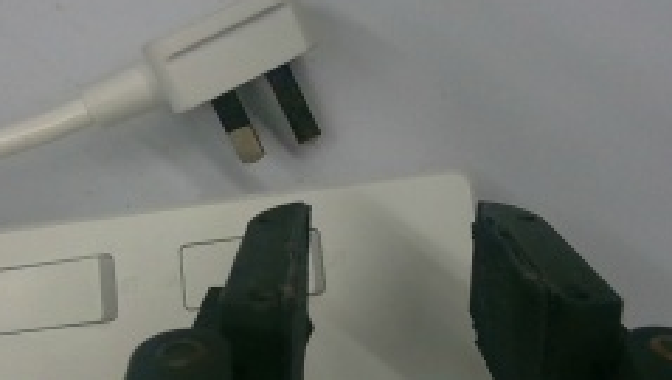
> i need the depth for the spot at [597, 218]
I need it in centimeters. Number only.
14.8
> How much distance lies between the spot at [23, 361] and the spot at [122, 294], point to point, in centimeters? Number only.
2.5
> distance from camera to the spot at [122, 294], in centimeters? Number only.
12.7
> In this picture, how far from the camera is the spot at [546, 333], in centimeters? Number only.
7.5
